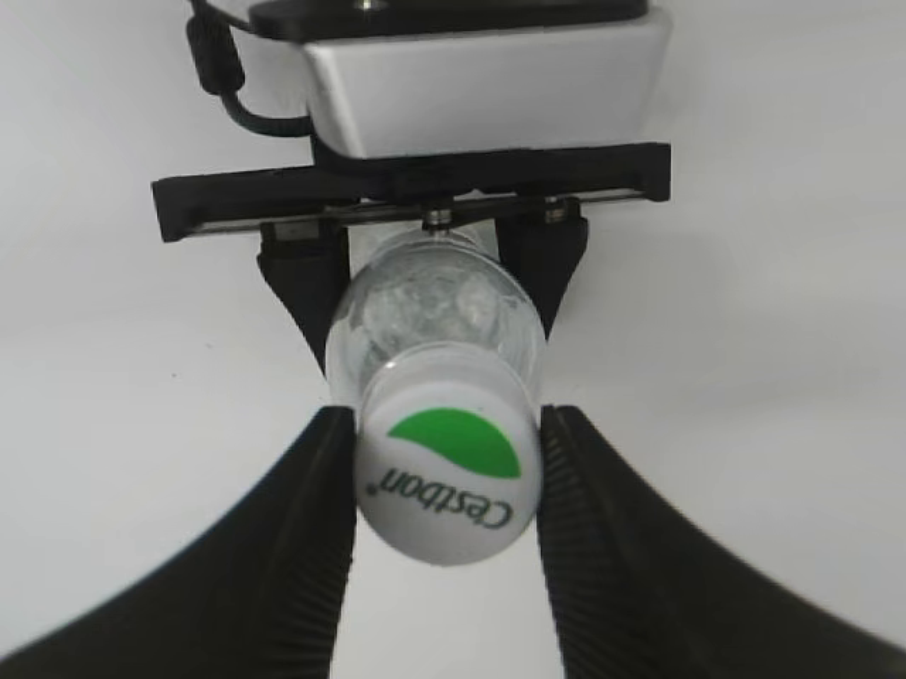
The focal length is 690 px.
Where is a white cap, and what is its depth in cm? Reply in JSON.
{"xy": [448, 456], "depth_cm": 9.9}
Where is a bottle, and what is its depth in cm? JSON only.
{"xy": [435, 484], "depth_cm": 10.0}
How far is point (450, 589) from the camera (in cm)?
29.3
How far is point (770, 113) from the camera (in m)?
0.277
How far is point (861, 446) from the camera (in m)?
0.286
